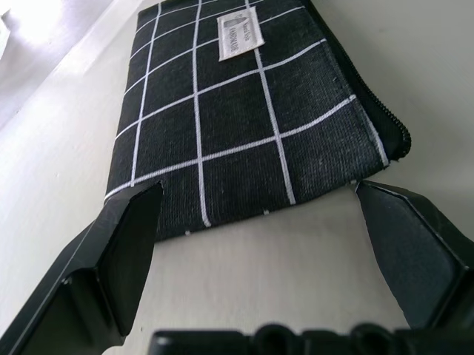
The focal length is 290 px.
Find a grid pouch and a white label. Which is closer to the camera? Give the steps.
Grid pouch: pixel (254, 133), depth ≈ 12.6 cm
White label: pixel (238, 27), depth ≈ 16.9 cm
Depths: 12.6 < 16.9
Closer: grid pouch
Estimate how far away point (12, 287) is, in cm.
15.2
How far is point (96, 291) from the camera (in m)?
0.061
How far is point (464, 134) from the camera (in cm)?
10.3
